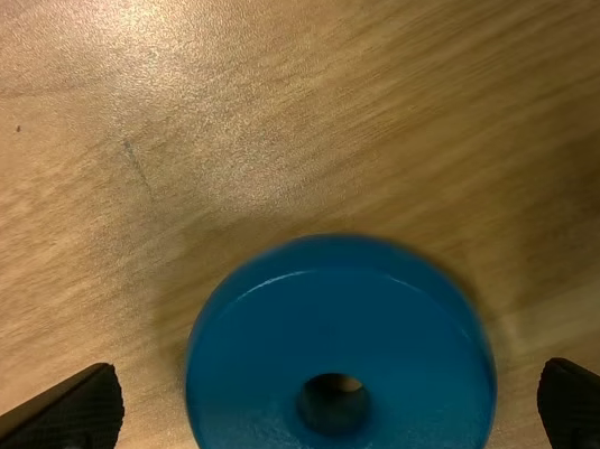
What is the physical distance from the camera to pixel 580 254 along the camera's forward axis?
0.310 feet

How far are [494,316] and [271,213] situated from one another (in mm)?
57

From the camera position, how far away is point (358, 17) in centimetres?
8.9

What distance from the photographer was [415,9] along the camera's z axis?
0.087 meters

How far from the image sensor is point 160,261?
0.106 m

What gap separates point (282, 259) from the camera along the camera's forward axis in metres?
0.089

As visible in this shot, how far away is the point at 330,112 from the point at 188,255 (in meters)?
0.047

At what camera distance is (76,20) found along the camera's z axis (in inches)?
3.77

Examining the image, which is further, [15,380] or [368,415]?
[15,380]

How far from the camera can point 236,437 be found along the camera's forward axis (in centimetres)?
9.4

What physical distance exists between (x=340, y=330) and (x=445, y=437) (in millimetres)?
32

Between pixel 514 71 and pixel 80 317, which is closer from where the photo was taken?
pixel 514 71

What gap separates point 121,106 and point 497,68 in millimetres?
81

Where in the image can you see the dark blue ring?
(341, 291)

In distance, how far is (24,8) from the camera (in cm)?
9.7

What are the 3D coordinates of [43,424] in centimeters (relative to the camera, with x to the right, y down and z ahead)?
(-3.8, 3.0, 6.6)

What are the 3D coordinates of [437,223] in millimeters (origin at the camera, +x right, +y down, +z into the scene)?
(31, 0, 97)
